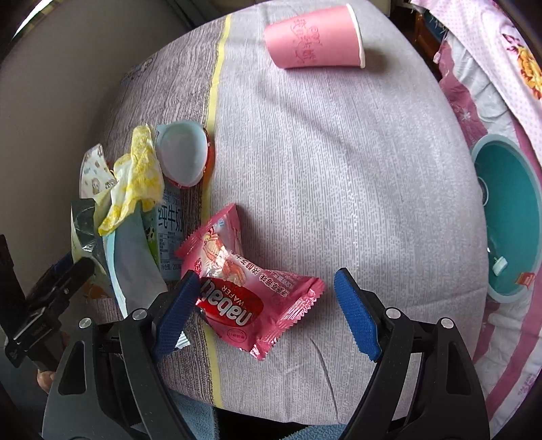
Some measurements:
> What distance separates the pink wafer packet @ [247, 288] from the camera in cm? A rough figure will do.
12
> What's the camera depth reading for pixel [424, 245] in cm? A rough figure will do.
12
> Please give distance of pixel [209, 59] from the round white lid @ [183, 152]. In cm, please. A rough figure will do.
17
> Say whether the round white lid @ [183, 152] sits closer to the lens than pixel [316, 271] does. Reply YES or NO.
NO
